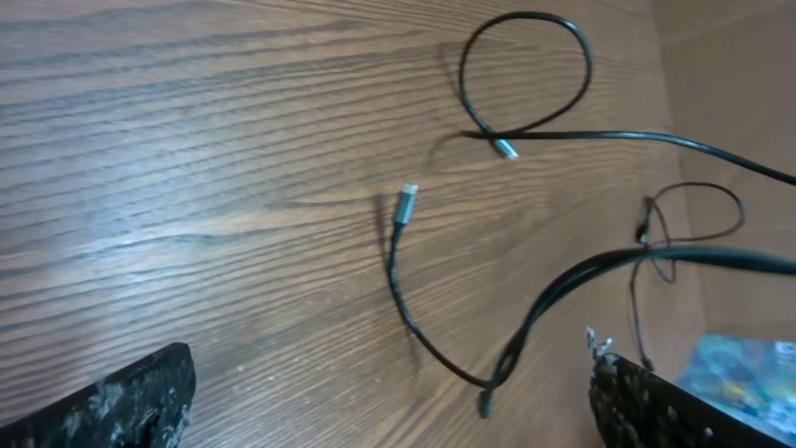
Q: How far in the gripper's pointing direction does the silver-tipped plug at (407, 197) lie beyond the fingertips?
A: ~21.3 centimetres
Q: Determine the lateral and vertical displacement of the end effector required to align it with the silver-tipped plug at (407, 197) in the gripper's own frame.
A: 0.6 centimetres right, 4.4 centimetres down
